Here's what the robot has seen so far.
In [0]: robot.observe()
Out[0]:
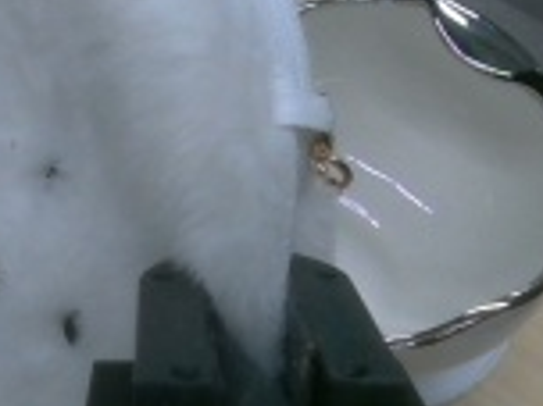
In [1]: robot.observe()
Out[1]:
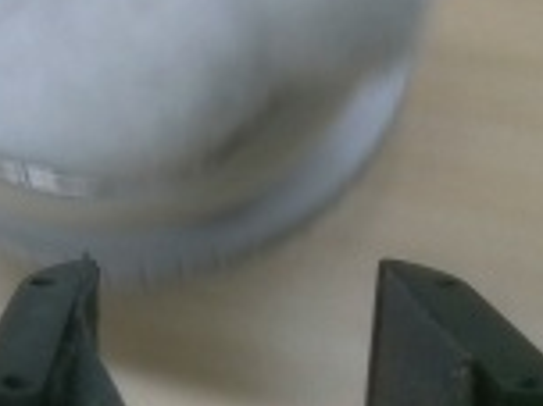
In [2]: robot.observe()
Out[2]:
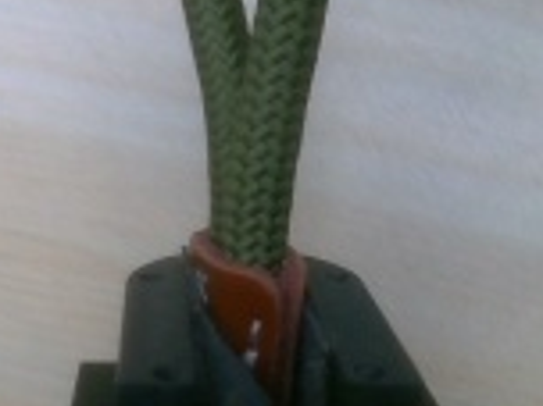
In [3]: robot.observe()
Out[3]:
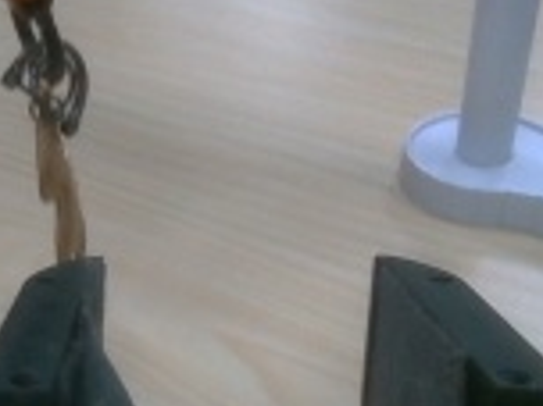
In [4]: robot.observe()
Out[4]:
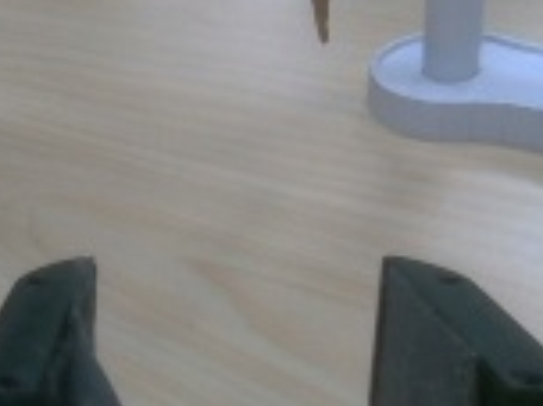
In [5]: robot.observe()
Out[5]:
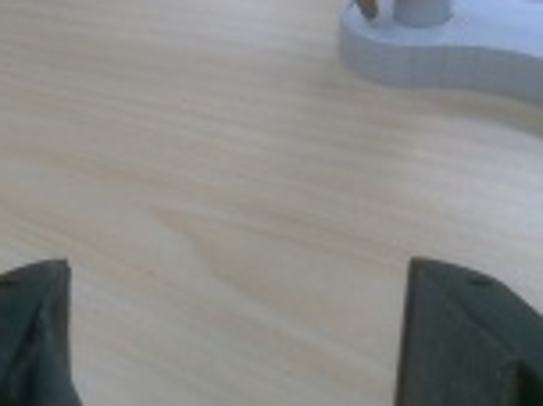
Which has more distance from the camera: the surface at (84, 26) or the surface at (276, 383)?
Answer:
Looks like the surface at (84, 26).
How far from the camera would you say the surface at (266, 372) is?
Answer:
Its depth is about 18.5 centimetres.
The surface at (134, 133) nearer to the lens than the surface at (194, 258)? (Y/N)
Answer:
N
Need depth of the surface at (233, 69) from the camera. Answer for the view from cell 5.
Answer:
Close to 30.2 centimetres.
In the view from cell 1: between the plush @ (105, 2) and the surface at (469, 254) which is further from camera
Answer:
I'd go with the surface at (469, 254).
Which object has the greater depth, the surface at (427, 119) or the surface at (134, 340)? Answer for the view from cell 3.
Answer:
The surface at (427, 119) lies farther out.
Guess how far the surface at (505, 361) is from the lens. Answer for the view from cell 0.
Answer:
Roughly 35.0 centimetres from the viewpoint.
